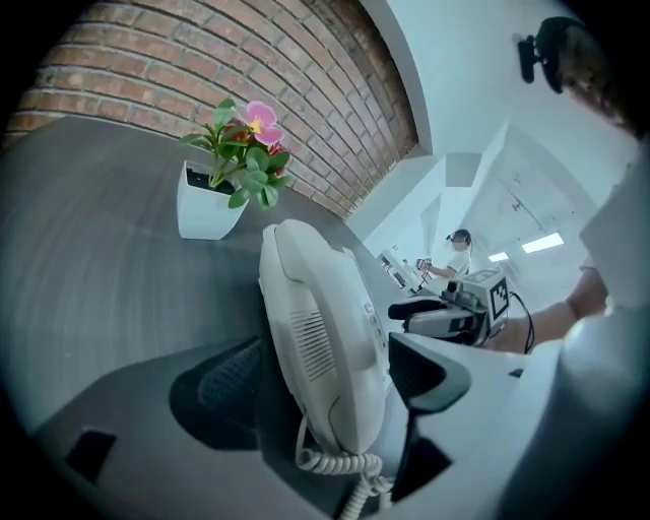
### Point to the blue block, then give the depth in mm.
blue block not visible

